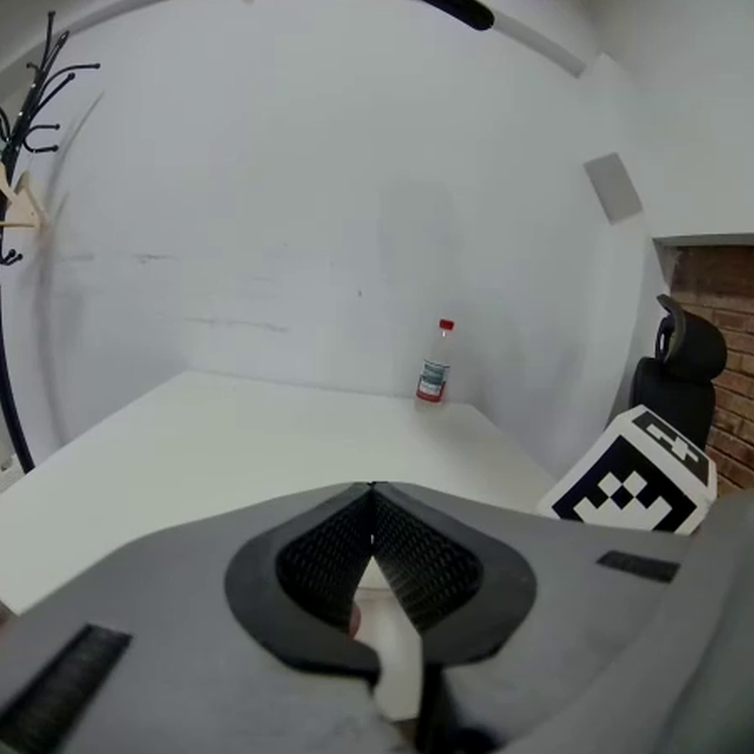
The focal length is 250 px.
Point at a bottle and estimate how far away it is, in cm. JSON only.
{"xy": [438, 366], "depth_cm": 57.6}
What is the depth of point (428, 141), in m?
0.571
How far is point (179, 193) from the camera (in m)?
0.523
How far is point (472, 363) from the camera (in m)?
0.710
